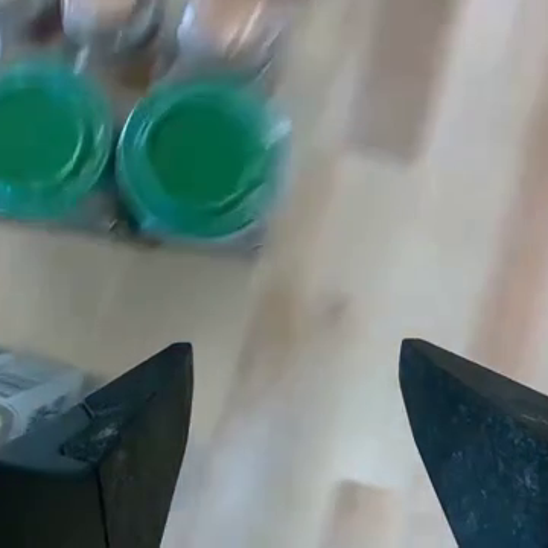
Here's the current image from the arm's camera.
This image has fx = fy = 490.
Operator: Between the green-labelled spice jar at column 32, row 136 and the green-capped jar at column 204, row 134, which would min() with key set to pixel x return, the green-capped jar at column 204, row 134 or the green-labelled spice jar at column 32, row 136?
Robot: the green-labelled spice jar
Operator: If the green-capped jar at column 204, row 134 and the green-labelled spice jar at column 32, row 136 are sorted by x with reverse=False, which ends up last, the green-capped jar at column 204, row 134 or the green-labelled spice jar at column 32, row 136?
Robot: the green-capped jar
